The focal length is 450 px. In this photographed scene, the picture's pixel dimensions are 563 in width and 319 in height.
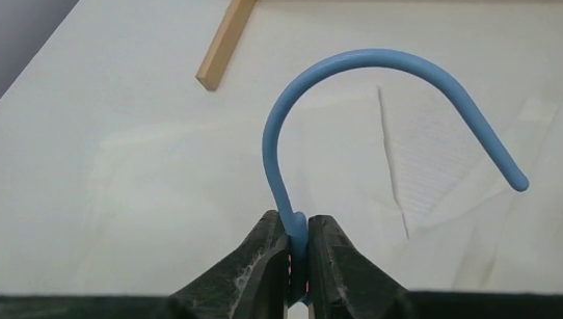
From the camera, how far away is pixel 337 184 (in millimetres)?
385

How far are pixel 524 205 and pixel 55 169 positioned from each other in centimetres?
48.0

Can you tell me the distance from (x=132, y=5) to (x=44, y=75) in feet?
0.49

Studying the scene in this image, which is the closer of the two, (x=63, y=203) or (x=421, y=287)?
(x=421, y=287)

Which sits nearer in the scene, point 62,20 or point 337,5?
point 337,5

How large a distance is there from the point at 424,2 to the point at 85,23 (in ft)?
1.50

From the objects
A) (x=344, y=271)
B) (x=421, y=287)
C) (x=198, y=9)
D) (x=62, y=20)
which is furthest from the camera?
(x=62, y=20)

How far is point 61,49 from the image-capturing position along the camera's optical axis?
0.63 meters

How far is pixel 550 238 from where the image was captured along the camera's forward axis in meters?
0.31

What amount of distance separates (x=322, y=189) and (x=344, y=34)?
173mm

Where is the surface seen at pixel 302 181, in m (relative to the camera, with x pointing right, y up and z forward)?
(0.020, -0.020, 0.399)

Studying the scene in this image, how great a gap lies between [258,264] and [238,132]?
0.36 metres

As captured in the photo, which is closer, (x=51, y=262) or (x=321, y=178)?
(x=321, y=178)

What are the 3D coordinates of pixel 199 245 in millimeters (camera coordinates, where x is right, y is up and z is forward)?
(-73, -78, 406)

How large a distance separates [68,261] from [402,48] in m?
0.39

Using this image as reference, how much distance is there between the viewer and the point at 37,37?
2.284ft

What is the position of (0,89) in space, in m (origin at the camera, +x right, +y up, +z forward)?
(-0.411, 0.102, 0.678)

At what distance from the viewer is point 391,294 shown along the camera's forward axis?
0.264 feet

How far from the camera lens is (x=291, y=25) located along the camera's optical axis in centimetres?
49.6

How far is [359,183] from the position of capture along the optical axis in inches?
14.89

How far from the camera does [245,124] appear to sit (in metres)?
0.45

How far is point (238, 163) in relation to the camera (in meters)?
0.43

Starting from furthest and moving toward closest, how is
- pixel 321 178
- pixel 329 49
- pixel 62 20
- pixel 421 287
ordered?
1. pixel 62 20
2. pixel 329 49
3. pixel 321 178
4. pixel 421 287
